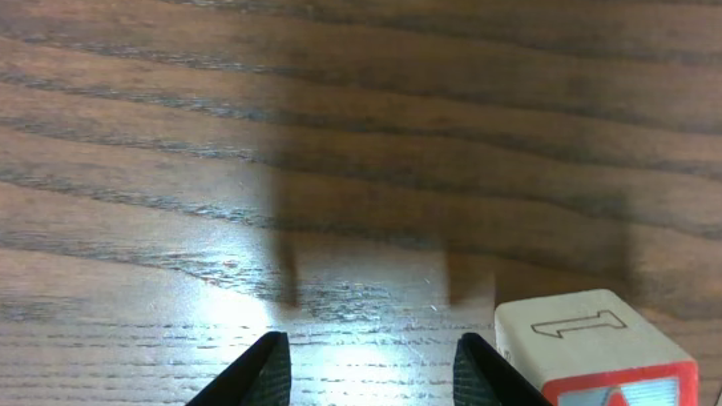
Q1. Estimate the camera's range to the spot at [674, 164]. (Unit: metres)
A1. 0.099 metres

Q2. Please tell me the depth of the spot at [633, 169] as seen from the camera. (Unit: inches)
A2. 3.9 inches

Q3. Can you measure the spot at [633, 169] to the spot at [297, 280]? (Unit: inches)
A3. 3.3 inches

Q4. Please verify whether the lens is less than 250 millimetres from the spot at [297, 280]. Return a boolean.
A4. true

